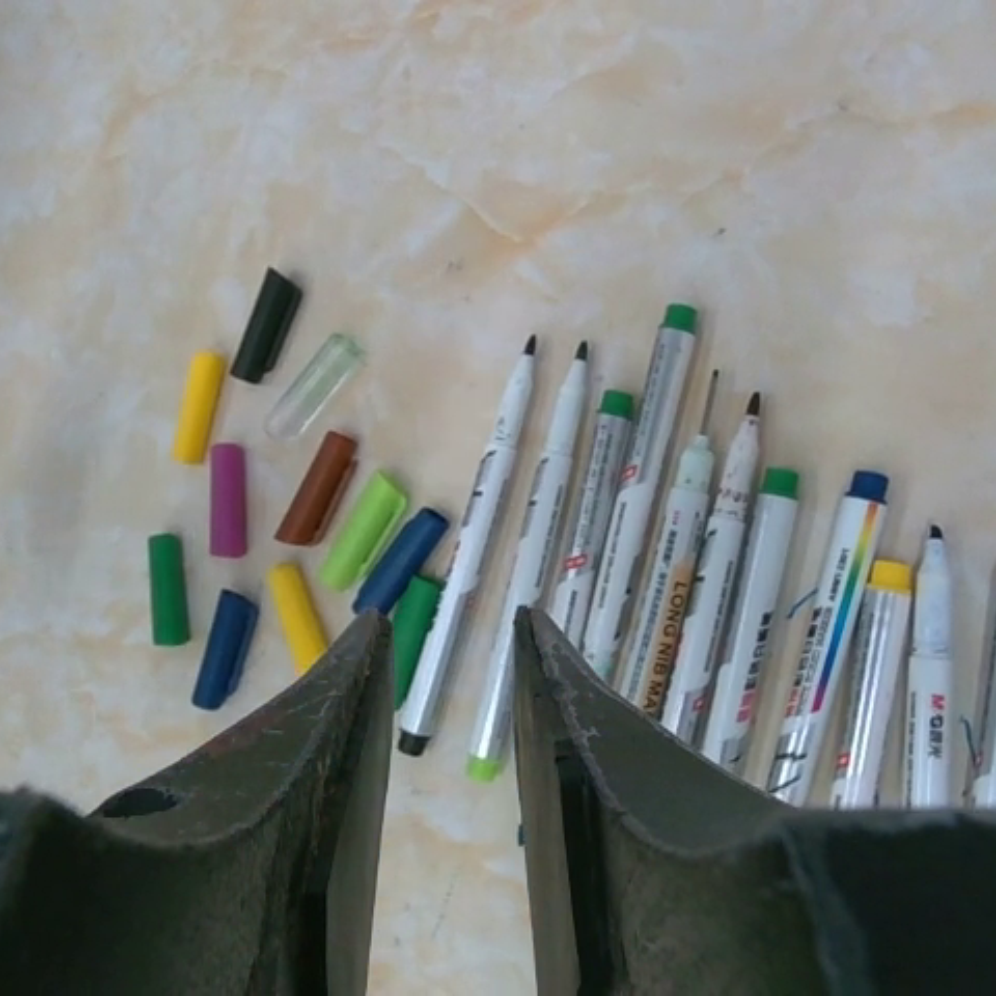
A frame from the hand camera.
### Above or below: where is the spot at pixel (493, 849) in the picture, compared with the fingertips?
below

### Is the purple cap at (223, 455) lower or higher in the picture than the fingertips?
higher

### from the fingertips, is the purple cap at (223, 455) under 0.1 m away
no

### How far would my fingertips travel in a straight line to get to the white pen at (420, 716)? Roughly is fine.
0.14 m

